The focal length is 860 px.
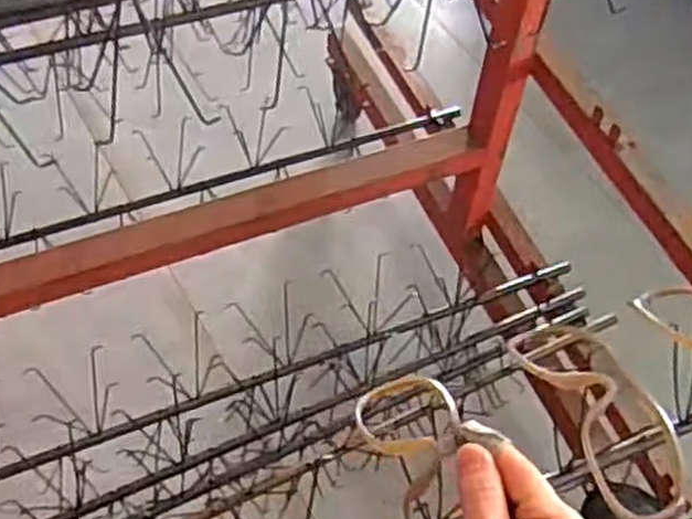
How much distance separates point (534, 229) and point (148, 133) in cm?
56.2

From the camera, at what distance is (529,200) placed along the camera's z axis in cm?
120.3

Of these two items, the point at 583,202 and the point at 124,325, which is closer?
the point at 124,325

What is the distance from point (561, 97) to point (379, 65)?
39.5 centimetres

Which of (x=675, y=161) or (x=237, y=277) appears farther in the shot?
(x=675, y=161)

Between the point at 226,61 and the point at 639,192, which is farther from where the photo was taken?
the point at 226,61

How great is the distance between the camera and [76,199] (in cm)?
92.2

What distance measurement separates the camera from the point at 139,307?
3.373 feet

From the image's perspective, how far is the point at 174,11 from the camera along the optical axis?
2.629 ft

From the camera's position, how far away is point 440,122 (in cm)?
105.1

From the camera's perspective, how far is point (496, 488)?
0.429 m

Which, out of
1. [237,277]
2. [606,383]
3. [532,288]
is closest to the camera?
[606,383]

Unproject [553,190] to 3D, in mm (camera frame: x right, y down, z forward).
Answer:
(284, -95, 1176)

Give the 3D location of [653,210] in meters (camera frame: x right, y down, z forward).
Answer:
(0.251, -0.040, 0.699)

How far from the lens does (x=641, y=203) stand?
0.708 meters

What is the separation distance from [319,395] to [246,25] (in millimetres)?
377

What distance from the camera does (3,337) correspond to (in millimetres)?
963

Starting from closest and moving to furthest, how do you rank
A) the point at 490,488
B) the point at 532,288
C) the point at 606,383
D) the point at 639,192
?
the point at 490,488 < the point at 606,383 < the point at 639,192 < the point at 532,288

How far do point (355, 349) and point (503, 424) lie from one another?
0.643 ft

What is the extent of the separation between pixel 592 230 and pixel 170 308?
560 mm

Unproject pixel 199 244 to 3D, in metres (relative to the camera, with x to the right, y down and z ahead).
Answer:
(-0.149, -0.015, 0.878)

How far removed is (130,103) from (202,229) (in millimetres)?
160

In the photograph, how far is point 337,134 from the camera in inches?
50.62
